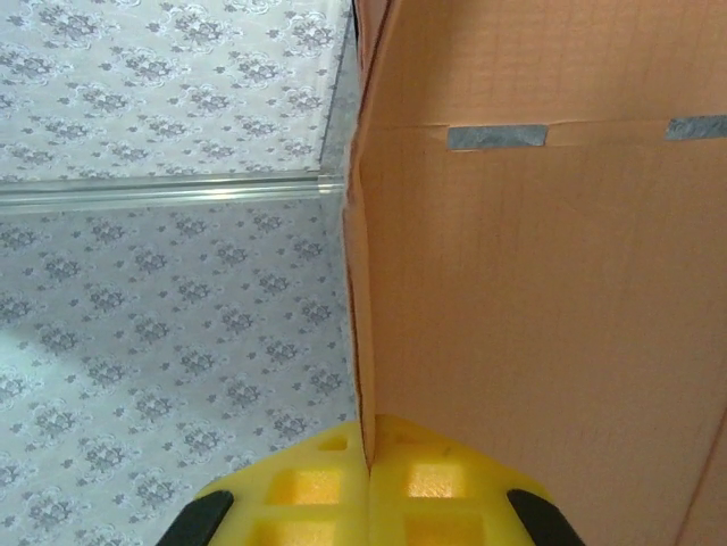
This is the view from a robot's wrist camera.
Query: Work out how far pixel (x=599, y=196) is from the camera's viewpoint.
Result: Around 10.5cm
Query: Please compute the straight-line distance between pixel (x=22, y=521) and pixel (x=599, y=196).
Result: Around 76.5cm
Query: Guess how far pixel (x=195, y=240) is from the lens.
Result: Around 75.5cm
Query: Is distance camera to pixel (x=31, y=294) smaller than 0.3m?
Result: Nope
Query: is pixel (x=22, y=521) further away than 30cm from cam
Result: Yep
